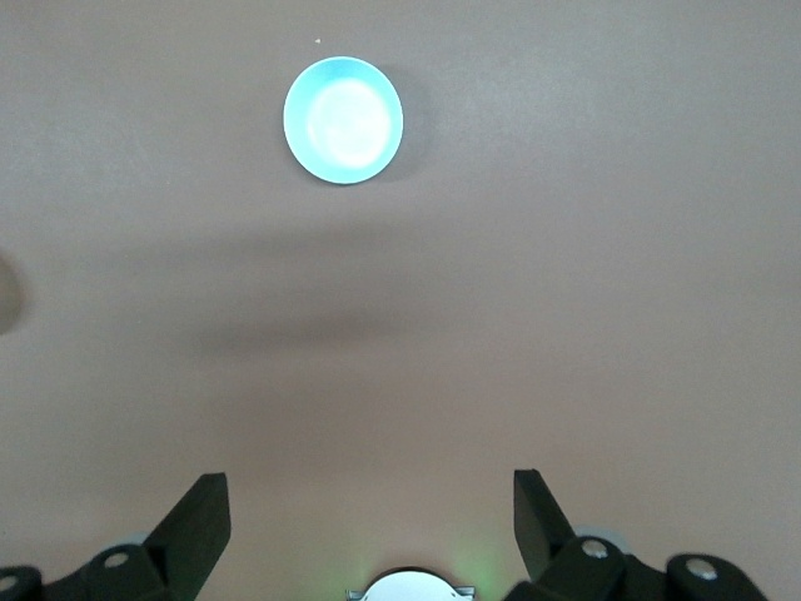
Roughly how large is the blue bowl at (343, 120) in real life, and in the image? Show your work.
Actual size ~ 12.7 cm
Edge pixels: (343, 56), (343, 184)
Apparent size = 184 - 56 = 128 px
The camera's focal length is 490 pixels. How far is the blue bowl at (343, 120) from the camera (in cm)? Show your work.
Distance from the camera = focal length * actual size / apparent size = 490 * 12.7 / 128 = 48.6 cm
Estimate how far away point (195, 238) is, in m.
0.555
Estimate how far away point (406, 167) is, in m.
0.532
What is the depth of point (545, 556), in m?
0.116
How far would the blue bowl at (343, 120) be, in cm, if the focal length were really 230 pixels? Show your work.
Distance from the camera = focal length * actual size / apparent size = 230 * 12.7 / 128 = 22.8 cm
